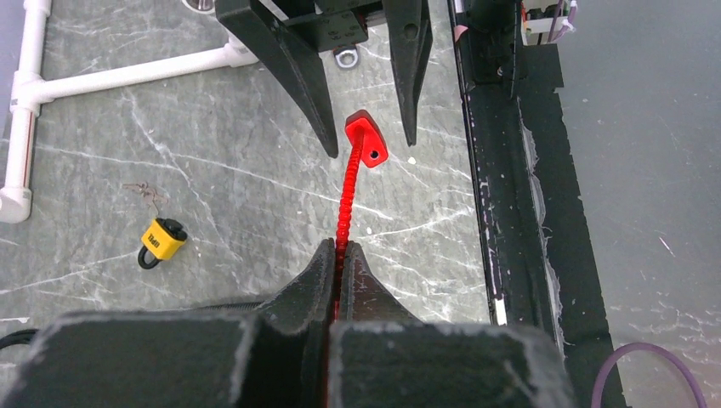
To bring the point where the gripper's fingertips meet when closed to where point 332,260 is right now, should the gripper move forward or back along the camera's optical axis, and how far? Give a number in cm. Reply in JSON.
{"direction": "back", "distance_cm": 3.1}

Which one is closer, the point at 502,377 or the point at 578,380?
the point at 502,377

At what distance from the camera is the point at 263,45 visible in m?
0.202

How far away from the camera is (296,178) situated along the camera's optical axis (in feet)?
1.620

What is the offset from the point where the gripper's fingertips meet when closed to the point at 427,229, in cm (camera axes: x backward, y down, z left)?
(-30.6, 1.2, -9.0)

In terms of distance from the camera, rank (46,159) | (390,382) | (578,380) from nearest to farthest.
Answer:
(390,382)
(578,380)
(46,159)

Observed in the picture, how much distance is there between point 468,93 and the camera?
48.9cm

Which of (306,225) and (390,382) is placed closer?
(390,382)

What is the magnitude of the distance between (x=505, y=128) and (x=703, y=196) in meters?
0.235

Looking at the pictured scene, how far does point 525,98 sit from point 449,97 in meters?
0.097

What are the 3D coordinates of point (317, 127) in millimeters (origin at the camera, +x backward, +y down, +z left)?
(-247, -53, 28)

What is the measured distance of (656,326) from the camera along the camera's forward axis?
39.7 centimetres

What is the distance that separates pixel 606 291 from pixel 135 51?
2.443ft

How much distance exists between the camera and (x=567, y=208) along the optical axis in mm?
436

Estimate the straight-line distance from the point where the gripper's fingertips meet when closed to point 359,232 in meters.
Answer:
0.317

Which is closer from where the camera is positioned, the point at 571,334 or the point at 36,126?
the point at 571,334

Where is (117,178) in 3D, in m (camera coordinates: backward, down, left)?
(-0.529, -0.041, 0.352)

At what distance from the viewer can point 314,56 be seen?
249mm

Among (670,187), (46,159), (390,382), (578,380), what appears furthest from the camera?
(46,159)

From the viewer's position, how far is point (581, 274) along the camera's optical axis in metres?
0.417

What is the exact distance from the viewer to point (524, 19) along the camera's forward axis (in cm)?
49.7

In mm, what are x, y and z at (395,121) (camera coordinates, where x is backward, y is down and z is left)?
(-495, -115, -49)

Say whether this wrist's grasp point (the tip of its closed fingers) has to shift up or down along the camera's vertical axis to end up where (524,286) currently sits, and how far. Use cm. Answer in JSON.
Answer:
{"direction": "down", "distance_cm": 7.5}

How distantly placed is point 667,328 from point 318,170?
44.1cm

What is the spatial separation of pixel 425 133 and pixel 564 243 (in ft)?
0.704

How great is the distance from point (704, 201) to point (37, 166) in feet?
2.953

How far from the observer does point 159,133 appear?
1.766 ft
